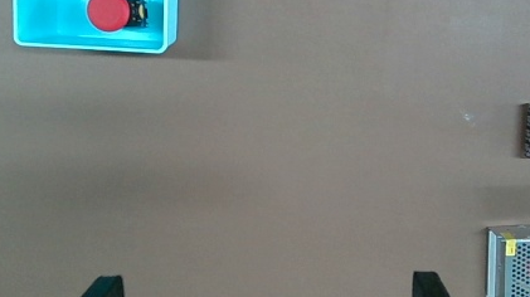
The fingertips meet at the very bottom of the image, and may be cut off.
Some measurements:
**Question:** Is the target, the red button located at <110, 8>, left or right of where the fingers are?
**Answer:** That's left.

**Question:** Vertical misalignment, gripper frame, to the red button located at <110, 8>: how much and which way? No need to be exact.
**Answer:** I'd say 122 mm up.

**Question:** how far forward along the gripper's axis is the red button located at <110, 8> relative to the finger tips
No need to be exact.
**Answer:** 294 mm in the pointing direction.

